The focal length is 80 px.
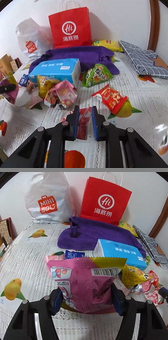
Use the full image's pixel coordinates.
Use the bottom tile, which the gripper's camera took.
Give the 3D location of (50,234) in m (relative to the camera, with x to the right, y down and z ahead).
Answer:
(-0.137, -0.090, 0.293)

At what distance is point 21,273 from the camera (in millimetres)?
159

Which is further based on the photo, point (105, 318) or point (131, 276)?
point (131, 276)

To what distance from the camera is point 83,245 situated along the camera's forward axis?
241 mm

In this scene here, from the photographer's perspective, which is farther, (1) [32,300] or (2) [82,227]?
(2) [82,227]

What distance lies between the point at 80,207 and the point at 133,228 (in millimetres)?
402

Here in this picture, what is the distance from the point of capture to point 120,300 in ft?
0.216

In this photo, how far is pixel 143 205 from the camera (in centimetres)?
37.6

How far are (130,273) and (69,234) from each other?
0.675 ft

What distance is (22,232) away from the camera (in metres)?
0.281

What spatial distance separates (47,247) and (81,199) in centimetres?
36.4

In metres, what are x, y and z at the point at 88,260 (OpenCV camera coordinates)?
(0.005, 0.005, 0.094)

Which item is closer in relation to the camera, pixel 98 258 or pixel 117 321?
pixel 98 258

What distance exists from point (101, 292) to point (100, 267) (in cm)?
2.9

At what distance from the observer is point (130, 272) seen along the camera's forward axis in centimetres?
16.1

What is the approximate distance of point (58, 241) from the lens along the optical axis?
24.3 cm

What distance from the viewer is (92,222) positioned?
0.388m
